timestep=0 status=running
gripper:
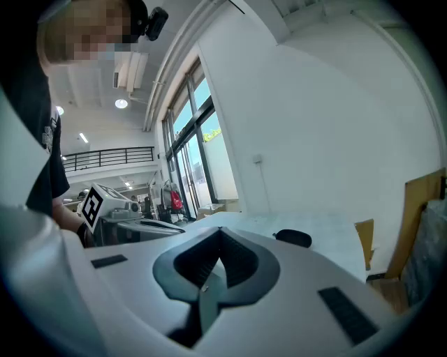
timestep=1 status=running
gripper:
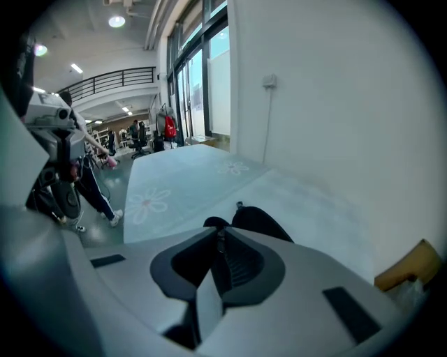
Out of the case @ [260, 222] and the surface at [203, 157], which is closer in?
the case @ [260, 222]
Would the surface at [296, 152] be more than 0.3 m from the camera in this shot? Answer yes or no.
yes
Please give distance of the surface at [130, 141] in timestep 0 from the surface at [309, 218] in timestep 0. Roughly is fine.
about 5.9 m
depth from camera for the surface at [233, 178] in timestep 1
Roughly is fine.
about 0.4 m
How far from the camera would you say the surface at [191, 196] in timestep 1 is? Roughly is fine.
about 0.3 m
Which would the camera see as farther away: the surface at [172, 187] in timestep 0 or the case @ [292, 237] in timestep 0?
the surface at [172, 187] in timestep 0
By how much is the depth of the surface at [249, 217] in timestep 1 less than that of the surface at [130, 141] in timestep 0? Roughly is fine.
3.5 m
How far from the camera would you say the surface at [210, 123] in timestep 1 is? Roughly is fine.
about 1.7 m
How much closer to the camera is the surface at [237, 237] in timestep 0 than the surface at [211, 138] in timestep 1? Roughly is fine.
1.3 m
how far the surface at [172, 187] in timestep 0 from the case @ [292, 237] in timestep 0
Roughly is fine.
about 3.3 m
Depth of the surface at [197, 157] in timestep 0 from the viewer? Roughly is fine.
about 2.4 m
